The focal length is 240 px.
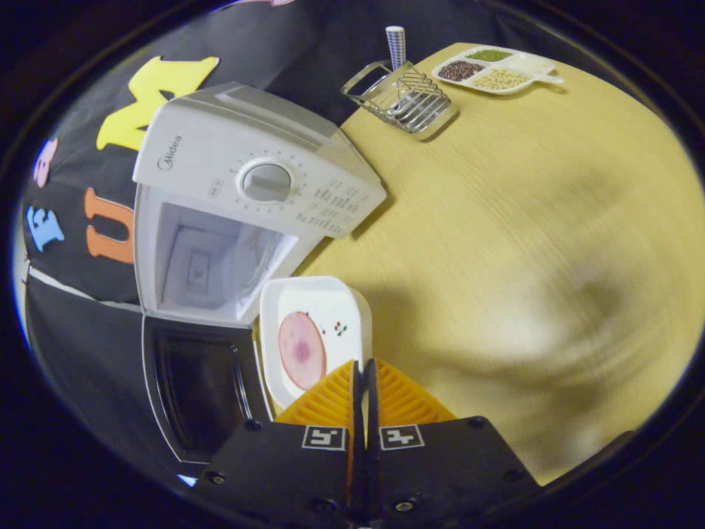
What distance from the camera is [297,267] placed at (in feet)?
1.201

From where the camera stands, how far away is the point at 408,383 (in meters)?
0.106

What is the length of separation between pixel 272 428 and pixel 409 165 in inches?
11.05

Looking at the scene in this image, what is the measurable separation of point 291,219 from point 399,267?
0.385ft

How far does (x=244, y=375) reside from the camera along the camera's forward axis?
372 millimetres

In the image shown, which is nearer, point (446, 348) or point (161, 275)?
point (446, 348)

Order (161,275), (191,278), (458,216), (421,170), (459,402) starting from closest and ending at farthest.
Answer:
(459,402)
(458,216)
(421,170)
(161,275)
(191,278)

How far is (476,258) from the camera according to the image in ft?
0.550

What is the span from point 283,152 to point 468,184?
160 millimetres

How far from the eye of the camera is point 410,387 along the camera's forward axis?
4.02 inches

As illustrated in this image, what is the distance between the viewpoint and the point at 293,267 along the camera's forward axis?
0.339 m

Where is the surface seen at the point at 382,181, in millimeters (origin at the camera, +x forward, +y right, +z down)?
(269, 37, -115)

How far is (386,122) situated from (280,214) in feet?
0.576

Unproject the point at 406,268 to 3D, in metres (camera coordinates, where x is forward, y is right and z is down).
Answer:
(0.218, 0.051, 0.004)

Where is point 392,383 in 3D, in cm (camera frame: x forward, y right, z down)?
(10.9, 2.1, 7.1)

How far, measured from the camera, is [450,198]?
0.644ft

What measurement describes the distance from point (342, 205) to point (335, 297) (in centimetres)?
10.3

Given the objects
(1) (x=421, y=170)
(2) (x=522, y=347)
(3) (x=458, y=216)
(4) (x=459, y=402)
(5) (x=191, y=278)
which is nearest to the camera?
(2) (x=522, y=347)

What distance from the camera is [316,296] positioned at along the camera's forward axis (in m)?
0.198

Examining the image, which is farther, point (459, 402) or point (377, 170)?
point (377, 170)

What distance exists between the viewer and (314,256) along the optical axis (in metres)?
0.338

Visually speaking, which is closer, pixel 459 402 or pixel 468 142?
pixel 459 402

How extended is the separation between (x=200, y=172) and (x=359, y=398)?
200mm
